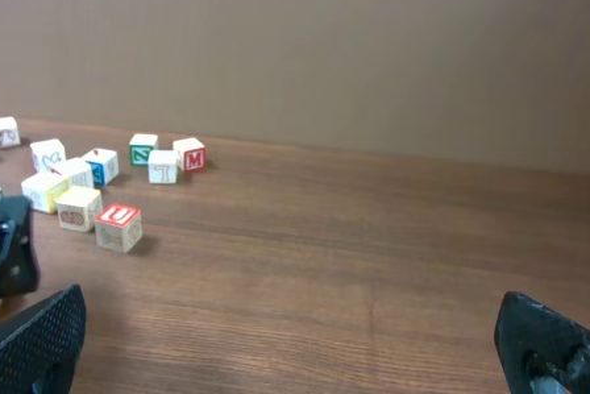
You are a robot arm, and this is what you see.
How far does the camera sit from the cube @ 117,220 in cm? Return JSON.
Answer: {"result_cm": 38.2}
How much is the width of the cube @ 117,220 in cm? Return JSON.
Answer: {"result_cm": 3.8}
